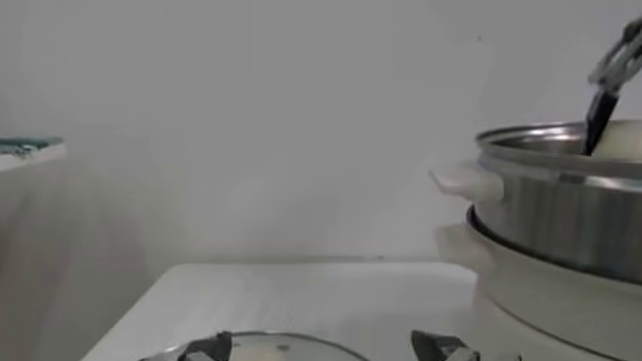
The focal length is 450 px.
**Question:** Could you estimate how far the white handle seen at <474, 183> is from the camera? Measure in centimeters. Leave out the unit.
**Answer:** 34.4

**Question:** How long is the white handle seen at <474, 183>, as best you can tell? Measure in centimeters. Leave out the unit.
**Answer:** 4.9

